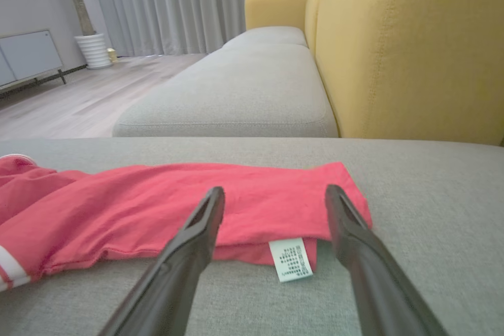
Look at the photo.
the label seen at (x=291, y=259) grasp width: 2.5 centimeters
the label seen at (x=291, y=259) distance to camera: 18.6 centimeters
